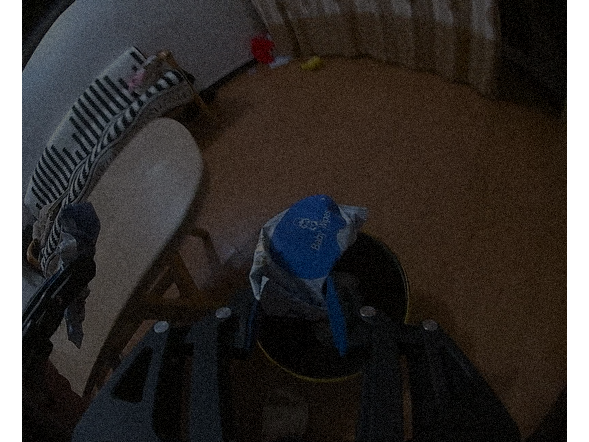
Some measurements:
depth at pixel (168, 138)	11.1 inches.
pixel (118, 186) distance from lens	11.3 inches.
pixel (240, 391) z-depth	17.1 inches.
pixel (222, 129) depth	45.6 inches.
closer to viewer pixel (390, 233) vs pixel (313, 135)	Pixel (390, 233).
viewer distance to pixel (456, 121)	25.7 inches.
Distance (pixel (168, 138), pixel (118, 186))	5.6 inches.
